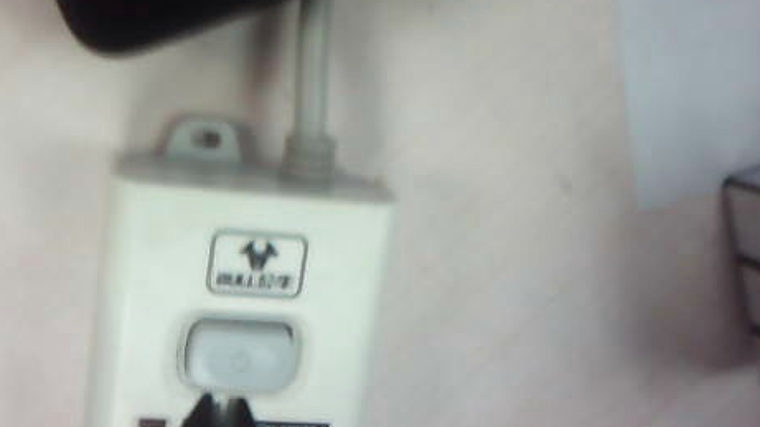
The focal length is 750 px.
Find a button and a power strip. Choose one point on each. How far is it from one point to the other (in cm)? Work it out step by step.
Button: at (236, 356), depth ~ 14.6 cm
Power strip: at (243, 269), depth ~ 14.2 cm
Difference in the image plane ~ 1.8 cm
Depth difference = 14.6 - 14.2 = 0.4 cm
Distance = sqrt(difference in the image plane**2 + depth difference**2) = sqrt(1.8**2 + 0.4**2) = 1.8 cm
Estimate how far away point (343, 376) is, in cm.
15.1
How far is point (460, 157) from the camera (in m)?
0.18
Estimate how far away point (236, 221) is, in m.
0.14
